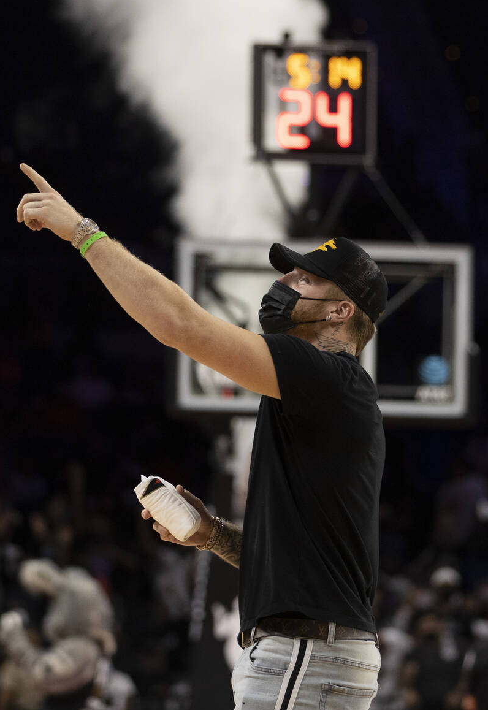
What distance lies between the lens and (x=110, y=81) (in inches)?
974

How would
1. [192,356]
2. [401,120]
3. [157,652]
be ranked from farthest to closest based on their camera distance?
[401,120]
[157,652]
[192,356]

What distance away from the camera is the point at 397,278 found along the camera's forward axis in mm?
14306

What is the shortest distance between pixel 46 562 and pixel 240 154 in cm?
576

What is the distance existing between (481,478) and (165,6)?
6692 millimetres

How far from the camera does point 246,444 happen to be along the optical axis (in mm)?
15148

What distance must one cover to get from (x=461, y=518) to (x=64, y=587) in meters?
7.28

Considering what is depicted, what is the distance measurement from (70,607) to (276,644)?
10.9m

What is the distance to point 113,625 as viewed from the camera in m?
17.8

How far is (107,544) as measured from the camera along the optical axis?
70.6 ft

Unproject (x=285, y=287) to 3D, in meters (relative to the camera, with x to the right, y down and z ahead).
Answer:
(0.11, -0.18, 5.61)

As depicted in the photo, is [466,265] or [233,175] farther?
[233,175]

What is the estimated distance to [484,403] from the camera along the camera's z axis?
28285 millimetres

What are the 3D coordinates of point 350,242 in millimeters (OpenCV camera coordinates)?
(286, -303, 5629)

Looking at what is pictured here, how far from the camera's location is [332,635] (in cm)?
502

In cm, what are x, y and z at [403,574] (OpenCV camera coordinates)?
(171, 235, 2245)

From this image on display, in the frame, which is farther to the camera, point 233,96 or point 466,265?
point 233,96

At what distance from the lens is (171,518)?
5535mm

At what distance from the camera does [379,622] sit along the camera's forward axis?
18517mm

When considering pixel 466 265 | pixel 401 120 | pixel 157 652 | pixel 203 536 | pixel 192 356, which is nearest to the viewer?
pixel 192 356

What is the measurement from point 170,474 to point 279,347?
22333 mm

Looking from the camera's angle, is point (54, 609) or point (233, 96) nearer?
point (54, 609)

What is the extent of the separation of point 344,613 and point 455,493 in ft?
59.2
